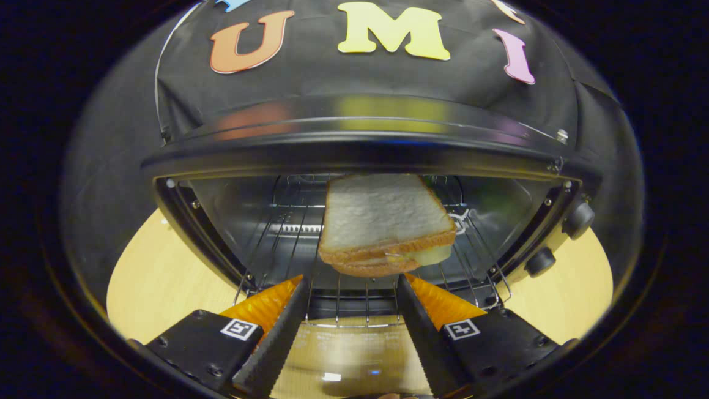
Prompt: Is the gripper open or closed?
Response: It is open.

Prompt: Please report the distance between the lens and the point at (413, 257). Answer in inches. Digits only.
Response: 5.3

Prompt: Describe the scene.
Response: A sandwich on white bread sits on the wire rack of a black toaster oven, which stands on a light wooden surface. Two gripper fingers with orange parts and black-and-white markers reach in from the bottom of the view. Behind the oven, colorful letters are attached to a dark covering.

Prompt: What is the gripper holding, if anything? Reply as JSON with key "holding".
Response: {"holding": null}

